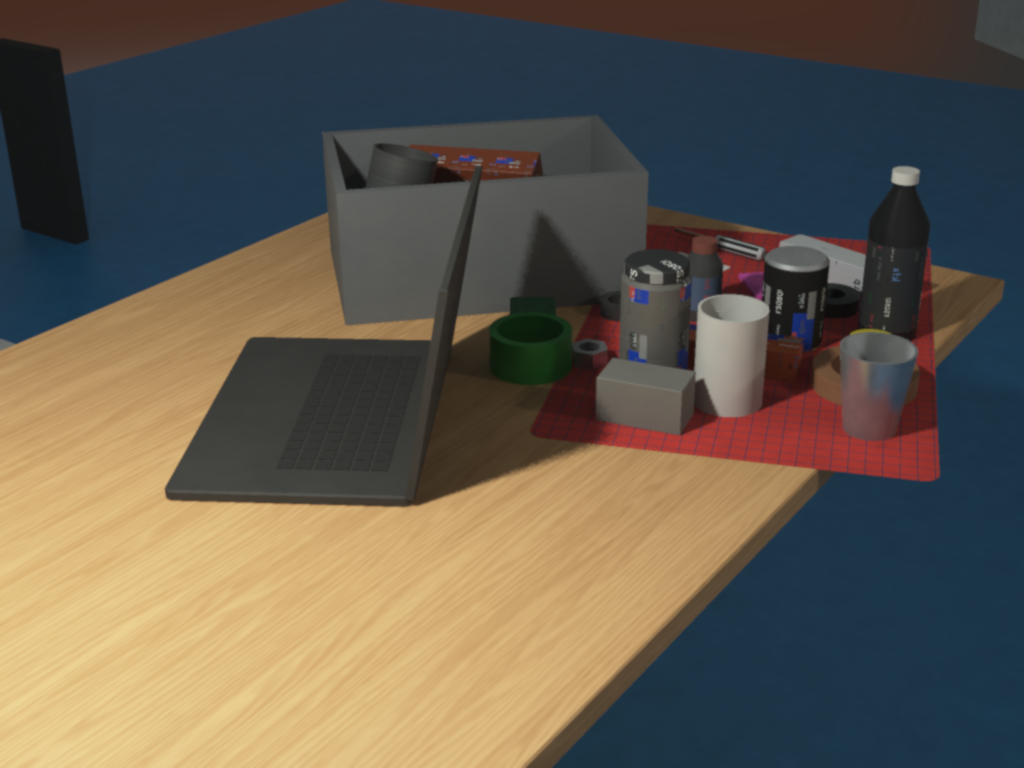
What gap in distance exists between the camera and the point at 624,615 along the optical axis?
118.4 centimetres

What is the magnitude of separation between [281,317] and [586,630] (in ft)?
2.43

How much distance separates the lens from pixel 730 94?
5.80 metres

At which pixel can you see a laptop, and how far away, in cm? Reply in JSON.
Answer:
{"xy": [327, 412], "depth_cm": 149.1}

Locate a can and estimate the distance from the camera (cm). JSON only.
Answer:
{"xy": [796, 293], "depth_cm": 160.0}

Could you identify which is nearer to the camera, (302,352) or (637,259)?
(637,259)

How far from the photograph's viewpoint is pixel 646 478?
1387 mm

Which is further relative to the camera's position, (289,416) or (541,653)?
(289,416)

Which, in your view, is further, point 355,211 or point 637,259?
point 355,211

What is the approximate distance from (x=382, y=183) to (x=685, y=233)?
0.49 metres

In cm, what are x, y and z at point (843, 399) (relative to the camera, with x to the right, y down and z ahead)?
(34.4, 1.6, 145.3)

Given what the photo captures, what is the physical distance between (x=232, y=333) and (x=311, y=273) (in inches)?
8.09

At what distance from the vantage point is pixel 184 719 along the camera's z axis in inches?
42.12

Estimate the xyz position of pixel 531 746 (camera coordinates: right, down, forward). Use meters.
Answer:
(0.014, 0.269, 1.039)

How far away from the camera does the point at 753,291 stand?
1.79 metres

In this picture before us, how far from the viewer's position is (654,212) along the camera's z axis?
2.08 m

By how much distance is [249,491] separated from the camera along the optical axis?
4.424 feet

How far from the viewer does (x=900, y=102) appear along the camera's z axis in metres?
5.67

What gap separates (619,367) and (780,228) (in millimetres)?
3009
